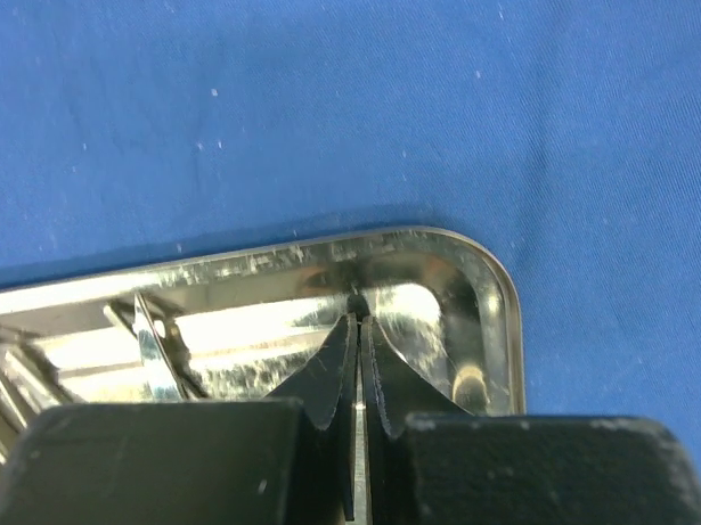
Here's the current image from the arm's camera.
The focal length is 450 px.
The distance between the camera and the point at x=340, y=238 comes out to 13.8 cm.
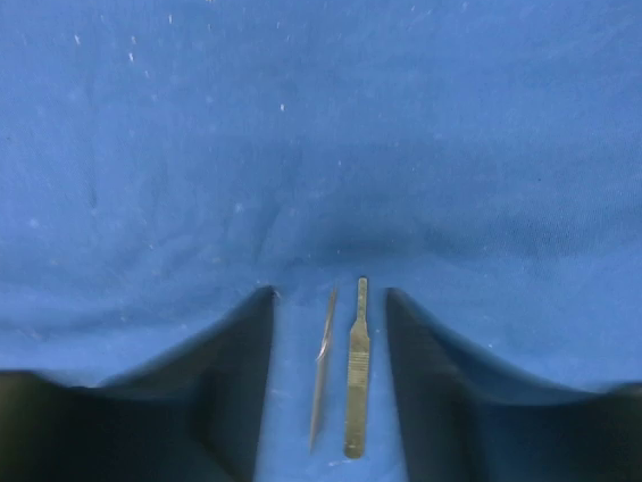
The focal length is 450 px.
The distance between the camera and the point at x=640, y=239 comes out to 19.0 cm.
